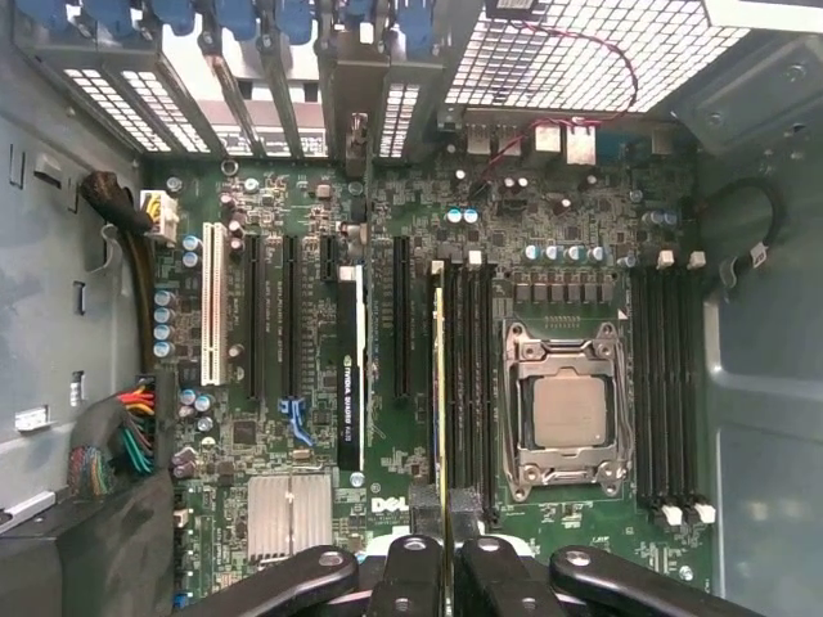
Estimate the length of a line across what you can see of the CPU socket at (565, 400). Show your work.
Physical span ≈ 8.3 cm
Edge pixels: (562, 339), (570, 483)
Apparent span = √((570 − 562)² + (483 − 339)²) = 144 px
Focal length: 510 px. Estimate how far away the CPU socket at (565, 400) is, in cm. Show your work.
Depth = focal length × physical span / apparent span = 510 × 8.3 / 144 = 29.4 cm
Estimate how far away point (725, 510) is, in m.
0.297
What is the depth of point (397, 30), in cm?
18.1
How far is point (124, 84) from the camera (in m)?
0.197
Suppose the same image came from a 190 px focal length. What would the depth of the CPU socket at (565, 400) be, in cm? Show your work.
Depth = focal length × physical span / apparent span = 190 × 8.3 / 144 = 11.0 cm
